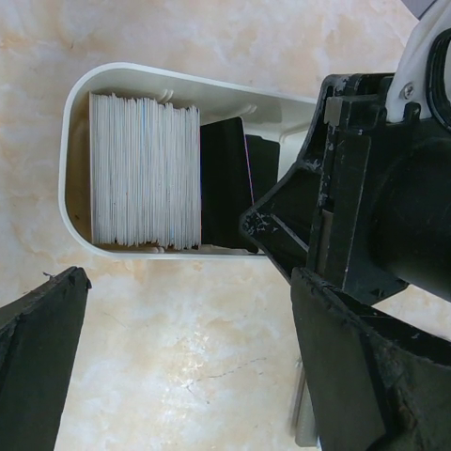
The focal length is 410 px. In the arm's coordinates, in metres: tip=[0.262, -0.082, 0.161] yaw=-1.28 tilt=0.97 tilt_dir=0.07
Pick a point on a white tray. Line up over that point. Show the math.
White tray: pixel (276, 115)
Spot straight below the gripper: (125, 265)
Error right in the picture ≈ 0.096 m
Error up in the picture ≈ 0.104 m
Picture right, in the arm's axes = (cos(yaw), sin(yaw)) = (cos(-1.28), sin(-1.28)) = (0.287, -0.958)
Picture up, in the arm's axes = (-sin(yaw), cos(yaw)) = (0.958, 0.287)
Move = error right · picture right + error up · picture up = 0.096 · (0.287, -0.958) + 0.104 · (0.958, 0.287) = (0.127, -0.062) m
Goal = tip + move = (0.262, -0.082) + (0.127, -0.062) = (0.389, -0.144) m
Distance to move = √(0.127² + (-0.062)²) = 0.141 m
Lined up already (within 0.02 m)? 0.141 ≥ 0.02, so no
